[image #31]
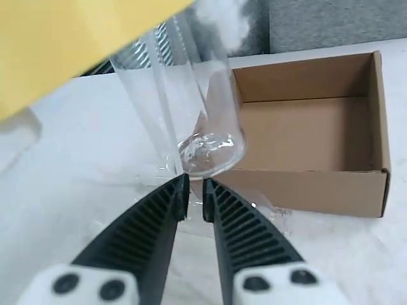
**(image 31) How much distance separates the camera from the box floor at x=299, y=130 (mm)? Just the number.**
335

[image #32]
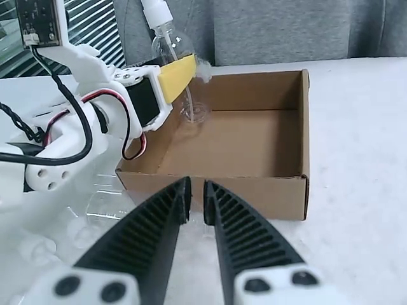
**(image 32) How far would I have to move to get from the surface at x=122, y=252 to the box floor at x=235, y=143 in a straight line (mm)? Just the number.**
269

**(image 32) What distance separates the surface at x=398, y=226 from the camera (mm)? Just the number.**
240

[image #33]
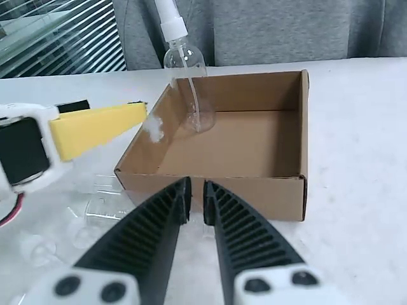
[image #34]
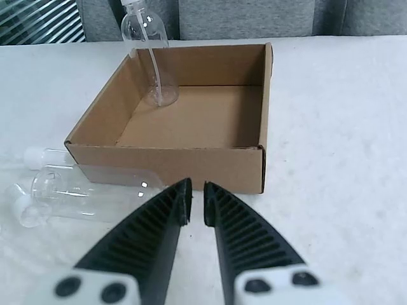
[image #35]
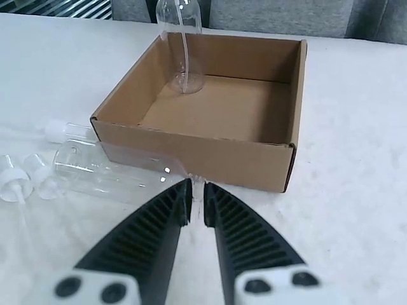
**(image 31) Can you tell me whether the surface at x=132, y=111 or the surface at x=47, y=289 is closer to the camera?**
surface at x=47, y=289

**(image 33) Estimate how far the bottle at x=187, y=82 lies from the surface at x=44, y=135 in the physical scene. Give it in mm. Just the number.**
210

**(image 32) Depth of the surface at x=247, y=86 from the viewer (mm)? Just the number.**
365

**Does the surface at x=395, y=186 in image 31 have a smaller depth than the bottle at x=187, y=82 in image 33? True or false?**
true

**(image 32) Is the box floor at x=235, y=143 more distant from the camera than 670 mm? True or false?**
false

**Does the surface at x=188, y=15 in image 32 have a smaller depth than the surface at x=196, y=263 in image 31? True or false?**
false

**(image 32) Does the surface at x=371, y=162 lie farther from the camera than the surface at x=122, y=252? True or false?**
true

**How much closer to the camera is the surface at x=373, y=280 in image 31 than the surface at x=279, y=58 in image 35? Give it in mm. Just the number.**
163

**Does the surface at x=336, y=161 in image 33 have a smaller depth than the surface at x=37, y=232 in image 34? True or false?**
false

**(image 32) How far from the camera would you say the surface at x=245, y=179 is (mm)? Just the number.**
221

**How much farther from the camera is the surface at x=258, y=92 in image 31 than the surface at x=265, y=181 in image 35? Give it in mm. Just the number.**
133

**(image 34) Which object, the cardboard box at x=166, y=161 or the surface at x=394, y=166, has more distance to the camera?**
surface at x=394, y=166

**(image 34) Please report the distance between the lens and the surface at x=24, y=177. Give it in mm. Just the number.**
273

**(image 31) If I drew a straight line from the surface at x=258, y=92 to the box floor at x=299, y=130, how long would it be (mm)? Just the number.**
74

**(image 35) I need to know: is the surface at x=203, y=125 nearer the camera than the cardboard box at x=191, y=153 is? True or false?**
false

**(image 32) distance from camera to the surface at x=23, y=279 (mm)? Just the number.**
235

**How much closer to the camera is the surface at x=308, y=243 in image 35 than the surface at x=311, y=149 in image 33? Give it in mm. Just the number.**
103

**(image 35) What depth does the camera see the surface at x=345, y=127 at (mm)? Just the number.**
310

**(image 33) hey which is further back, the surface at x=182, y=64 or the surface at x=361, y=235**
surface at x=182, y=64

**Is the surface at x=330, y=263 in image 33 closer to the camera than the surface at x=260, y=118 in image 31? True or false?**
true

